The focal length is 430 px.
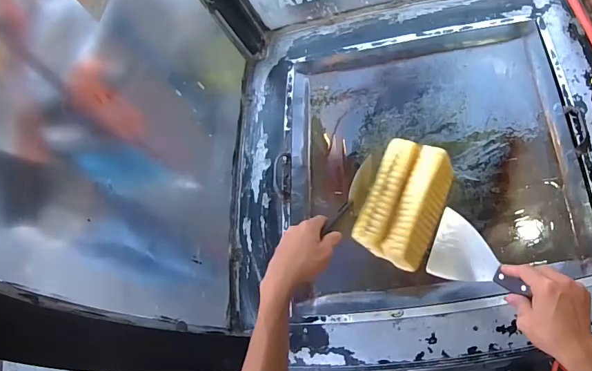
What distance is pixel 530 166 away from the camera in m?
0.622

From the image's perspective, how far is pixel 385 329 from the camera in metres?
0.620

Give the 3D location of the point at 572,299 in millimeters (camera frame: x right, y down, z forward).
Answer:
(281, 134, 371)

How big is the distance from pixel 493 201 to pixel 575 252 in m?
0.159

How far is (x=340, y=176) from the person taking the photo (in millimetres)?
765

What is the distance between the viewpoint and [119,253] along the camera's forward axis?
1.208 meters

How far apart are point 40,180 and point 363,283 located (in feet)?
3.647

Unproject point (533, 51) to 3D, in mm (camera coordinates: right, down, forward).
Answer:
(439, -248, 675)

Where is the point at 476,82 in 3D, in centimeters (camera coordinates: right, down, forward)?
(32.9, -18.9, 71.5)

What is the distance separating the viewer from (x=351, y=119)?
31.06 inches

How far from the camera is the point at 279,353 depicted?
0.465m

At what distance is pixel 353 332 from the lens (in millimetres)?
640

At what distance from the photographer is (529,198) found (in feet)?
1.983

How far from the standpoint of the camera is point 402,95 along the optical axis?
76.7 centimetres
